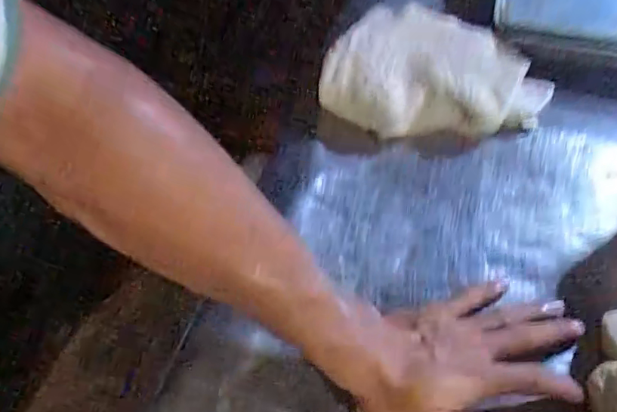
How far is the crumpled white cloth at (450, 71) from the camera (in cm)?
57.2
